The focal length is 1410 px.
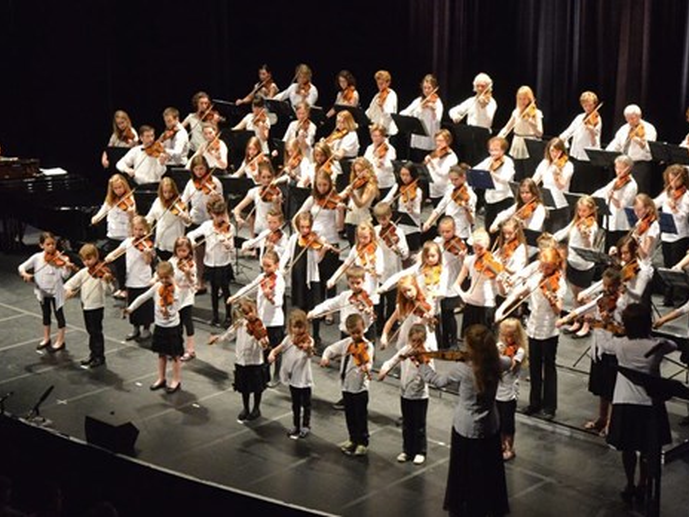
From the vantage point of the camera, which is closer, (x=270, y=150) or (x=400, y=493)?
(x=400, y=493)

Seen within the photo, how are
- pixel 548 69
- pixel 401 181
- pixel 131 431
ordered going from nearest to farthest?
pixel 131 431 < pixel 401 181 < pixel 548 69

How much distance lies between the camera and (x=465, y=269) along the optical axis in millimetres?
12505

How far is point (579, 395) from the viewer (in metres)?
12.2

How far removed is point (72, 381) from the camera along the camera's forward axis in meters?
13.2

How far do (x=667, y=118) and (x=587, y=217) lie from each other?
143 inches

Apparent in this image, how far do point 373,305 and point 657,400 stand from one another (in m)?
3.61

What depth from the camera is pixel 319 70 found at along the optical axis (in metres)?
19.8

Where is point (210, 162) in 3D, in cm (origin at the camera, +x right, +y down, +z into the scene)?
(-154, -110, 1621)

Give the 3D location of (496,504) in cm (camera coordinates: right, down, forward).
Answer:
(106, 172, 980)

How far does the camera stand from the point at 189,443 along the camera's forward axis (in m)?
11.7

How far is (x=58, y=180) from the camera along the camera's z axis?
16.9 meters

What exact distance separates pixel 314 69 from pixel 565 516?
10.8 m

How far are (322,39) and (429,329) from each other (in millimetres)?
9182

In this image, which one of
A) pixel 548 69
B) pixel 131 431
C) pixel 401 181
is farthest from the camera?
pixel 548 69

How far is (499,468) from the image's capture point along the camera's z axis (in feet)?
32.1

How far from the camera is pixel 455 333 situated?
43.7ft

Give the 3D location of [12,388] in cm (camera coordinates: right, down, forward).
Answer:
(-305, 119, 1302)

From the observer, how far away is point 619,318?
11229 mm

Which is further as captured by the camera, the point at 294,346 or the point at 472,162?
the point at 472,162

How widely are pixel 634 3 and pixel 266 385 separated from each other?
6.47 metres

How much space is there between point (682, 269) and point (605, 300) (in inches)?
79.3

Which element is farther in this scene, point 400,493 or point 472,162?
point 472,162
